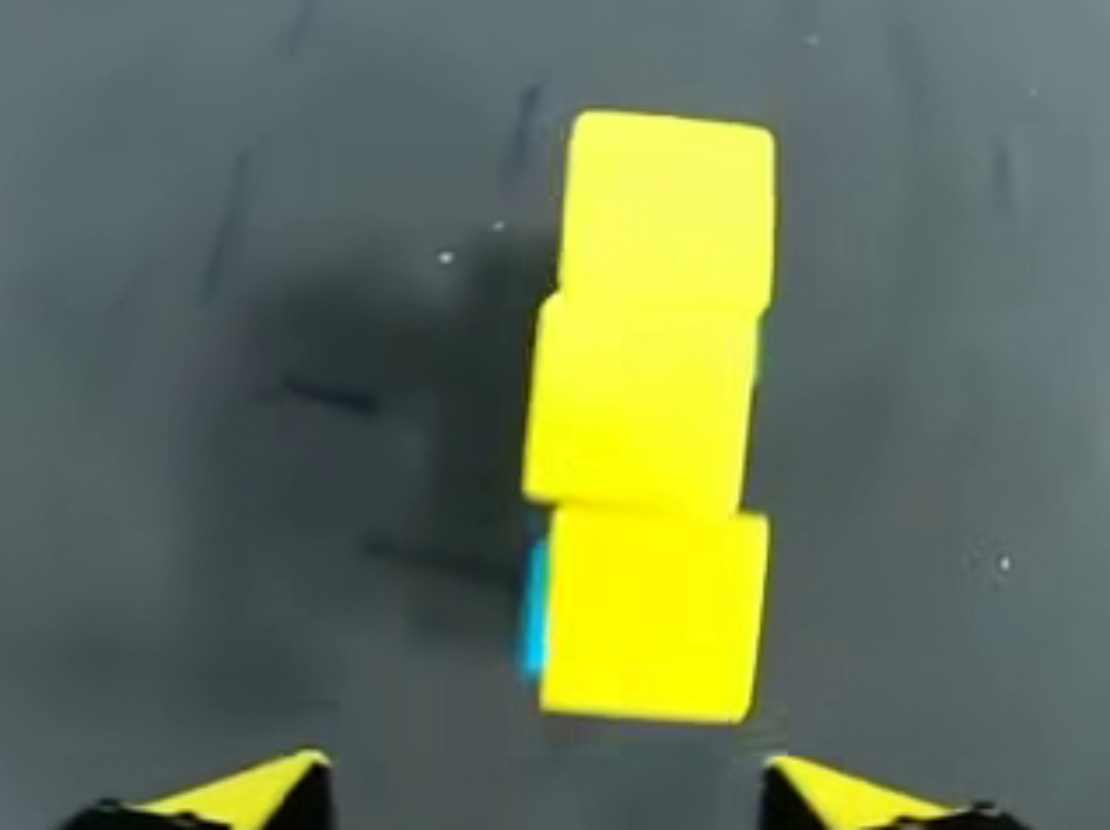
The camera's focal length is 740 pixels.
The camera's distance to the small yellow cube located at 642,390 comes out to 4 inches.
